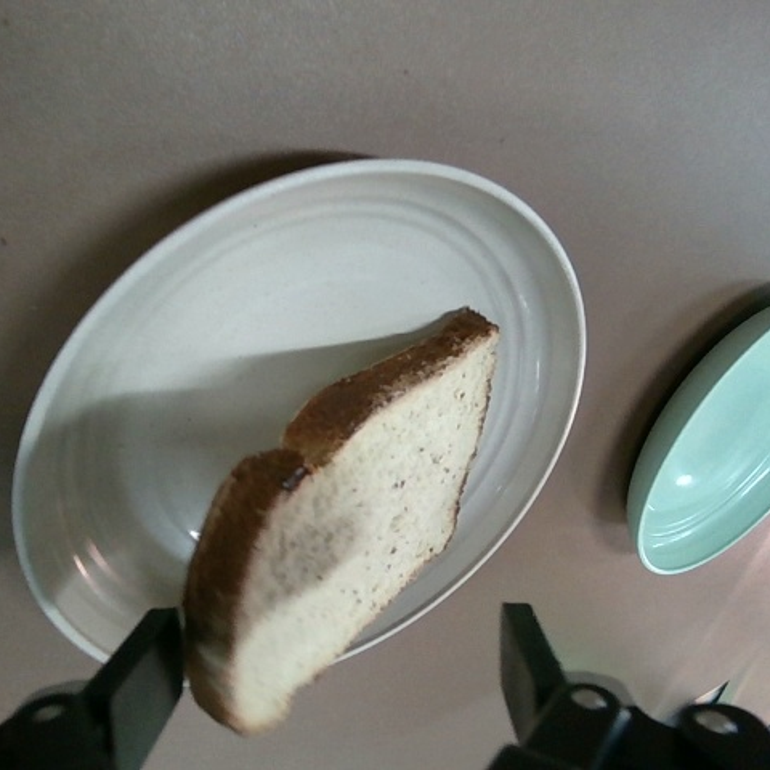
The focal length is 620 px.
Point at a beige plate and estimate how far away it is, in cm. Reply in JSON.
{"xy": [268, 289], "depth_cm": 18.1}
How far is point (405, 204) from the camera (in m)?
0.19
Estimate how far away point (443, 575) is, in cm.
27.5
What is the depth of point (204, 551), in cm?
15.0
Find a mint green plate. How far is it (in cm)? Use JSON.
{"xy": [756, 430], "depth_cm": 41.1}
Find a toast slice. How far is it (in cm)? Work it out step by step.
Pixel: (348, 514)
Edge pixels: (185, 671), (497, 339)
Size in the image = √((497 − 185)² + (671 − 339)²) = 456 px
Actual size ≈ 13.2 cm
Distance = focal length × actual size / size in the image = 620 × 13.2 / 456 = 17.9 cm
